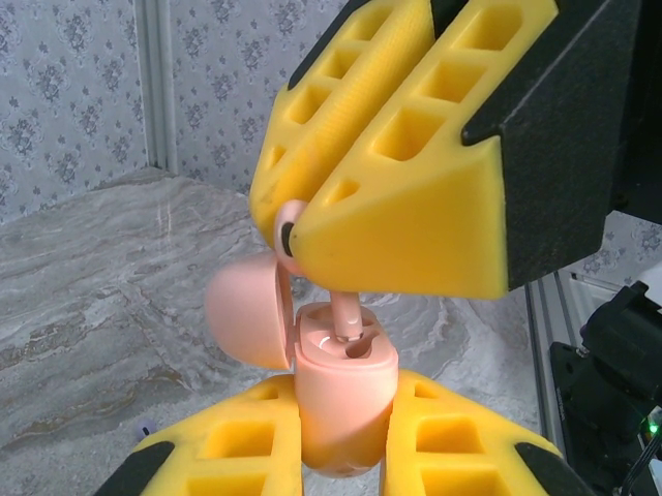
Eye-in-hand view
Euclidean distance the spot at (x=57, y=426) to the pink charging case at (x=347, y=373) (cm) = 36
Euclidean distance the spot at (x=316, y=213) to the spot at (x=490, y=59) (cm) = 4
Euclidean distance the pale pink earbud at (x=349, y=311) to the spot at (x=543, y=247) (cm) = 4
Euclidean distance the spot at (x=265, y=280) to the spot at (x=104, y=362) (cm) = 39
